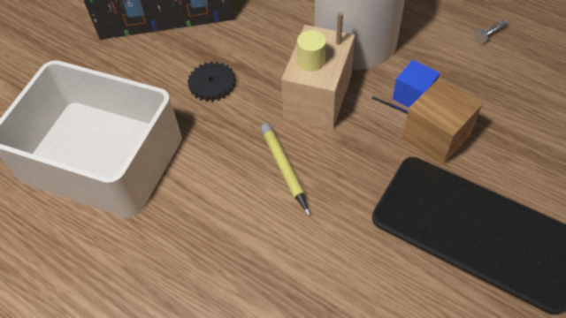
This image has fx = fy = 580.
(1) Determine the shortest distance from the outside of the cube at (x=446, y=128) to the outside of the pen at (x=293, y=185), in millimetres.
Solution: ~104 millimetres
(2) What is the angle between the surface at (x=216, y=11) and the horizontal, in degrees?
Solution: ~90 deg
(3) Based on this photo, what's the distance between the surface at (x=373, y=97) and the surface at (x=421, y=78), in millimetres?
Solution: ~48 millimetres
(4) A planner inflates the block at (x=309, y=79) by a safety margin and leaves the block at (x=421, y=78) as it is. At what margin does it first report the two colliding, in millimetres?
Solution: ~44 millimetres
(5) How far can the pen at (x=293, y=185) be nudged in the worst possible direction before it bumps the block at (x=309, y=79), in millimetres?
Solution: ~16 millimetres
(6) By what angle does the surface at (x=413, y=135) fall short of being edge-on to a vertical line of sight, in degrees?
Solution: ~0 deg
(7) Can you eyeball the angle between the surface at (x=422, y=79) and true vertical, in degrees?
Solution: ~90 deg
